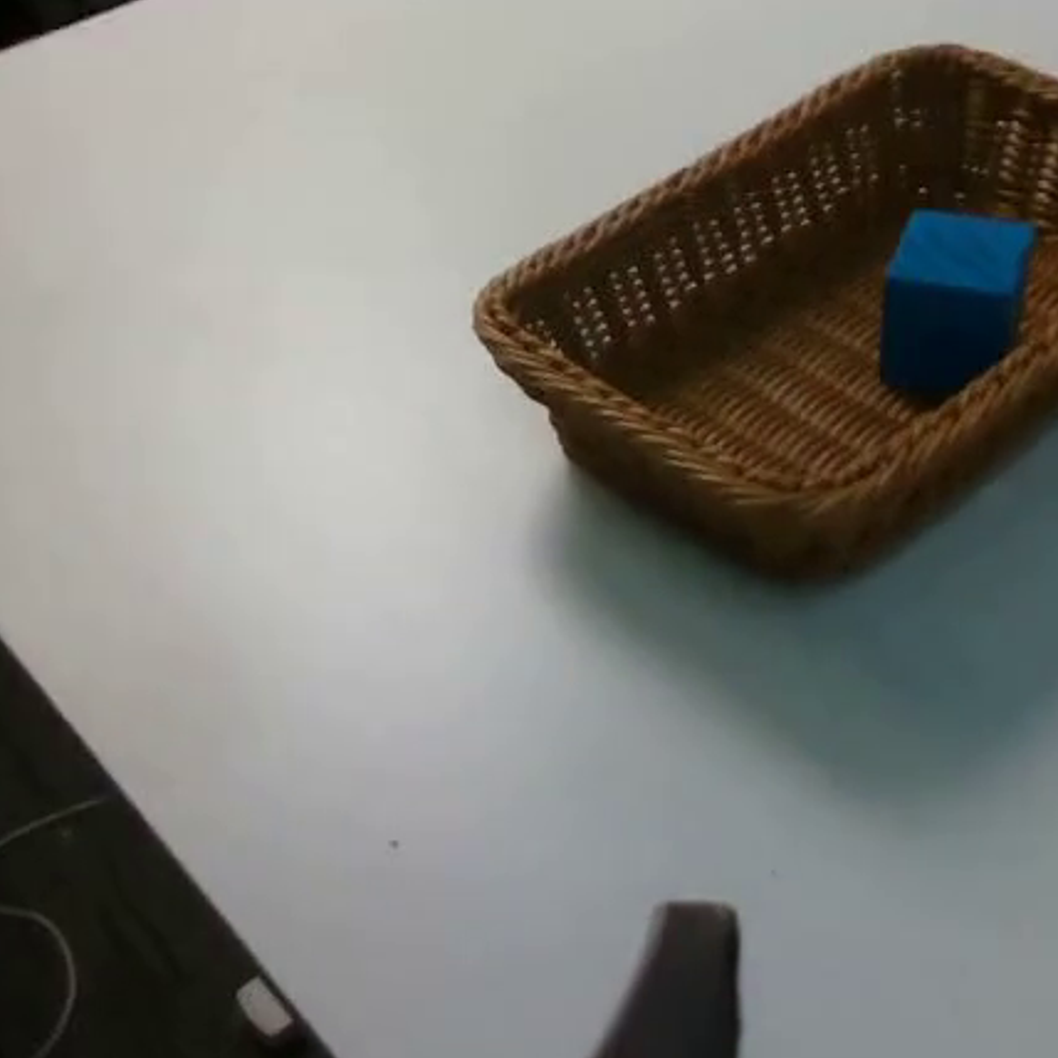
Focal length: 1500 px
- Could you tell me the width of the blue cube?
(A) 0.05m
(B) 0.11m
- A
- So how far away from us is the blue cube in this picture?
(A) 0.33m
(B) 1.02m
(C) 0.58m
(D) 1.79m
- C
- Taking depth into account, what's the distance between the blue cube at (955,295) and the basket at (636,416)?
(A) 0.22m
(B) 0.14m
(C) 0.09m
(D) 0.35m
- B
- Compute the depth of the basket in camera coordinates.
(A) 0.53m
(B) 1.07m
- A
